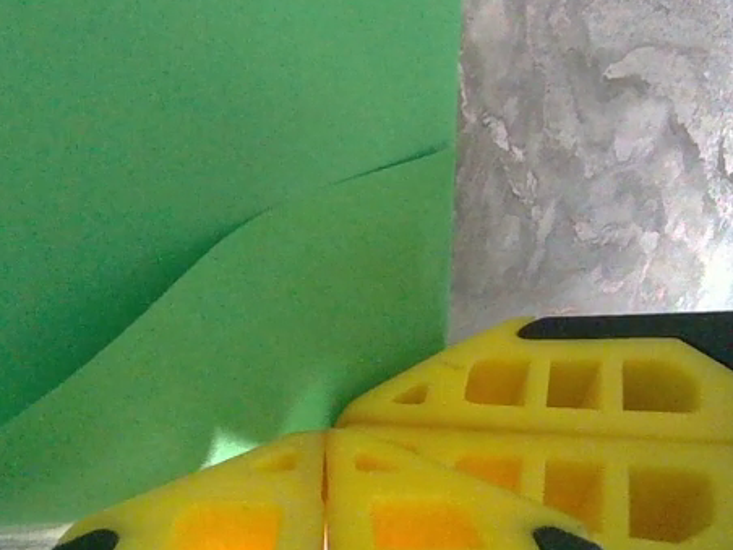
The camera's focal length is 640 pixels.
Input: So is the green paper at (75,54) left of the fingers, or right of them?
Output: Left
